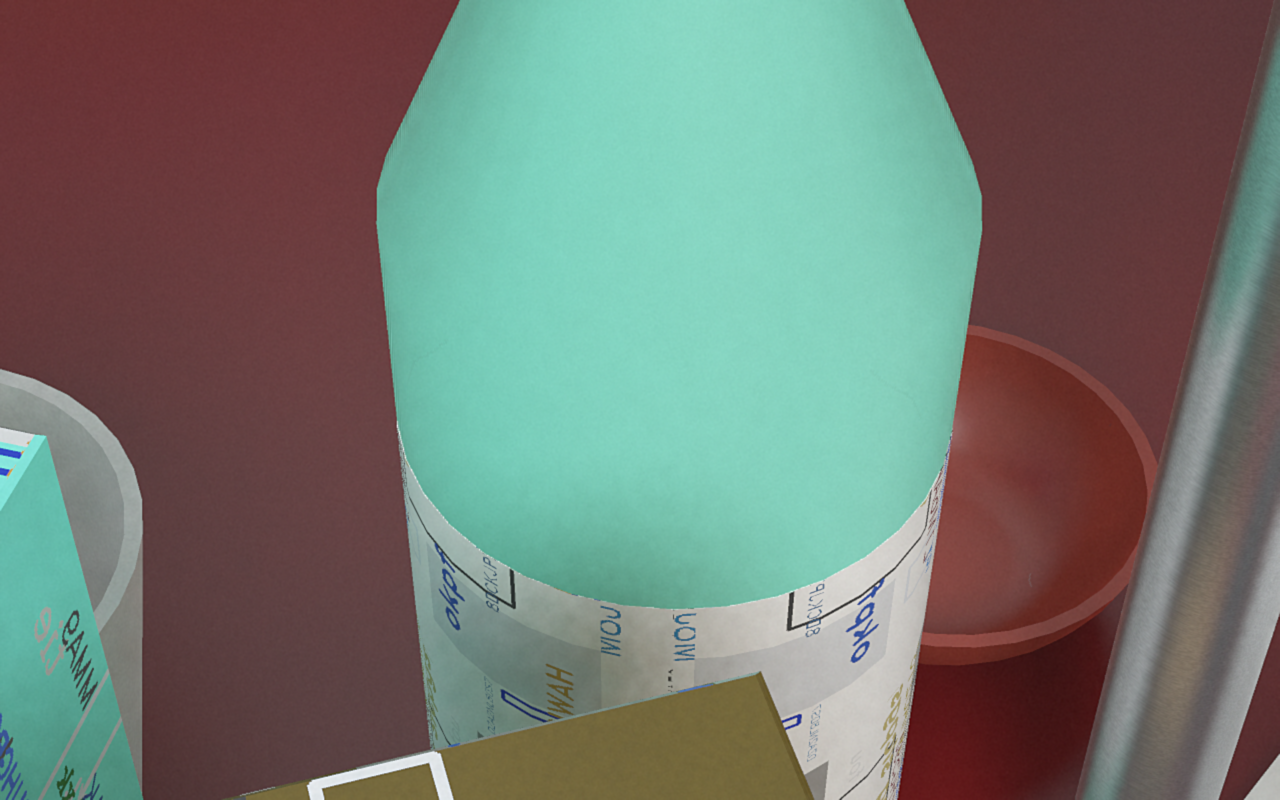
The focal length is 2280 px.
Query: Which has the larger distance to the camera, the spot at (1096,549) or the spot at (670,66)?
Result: the spot at (1096,549)
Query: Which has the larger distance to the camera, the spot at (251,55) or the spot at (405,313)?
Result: the spot at (251,55)
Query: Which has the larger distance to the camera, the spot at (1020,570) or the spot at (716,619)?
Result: the spot at (1020,570)
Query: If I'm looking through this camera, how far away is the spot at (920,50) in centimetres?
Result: 27.0 centimetres
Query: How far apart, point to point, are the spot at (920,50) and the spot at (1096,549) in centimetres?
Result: 22.3 centimetres
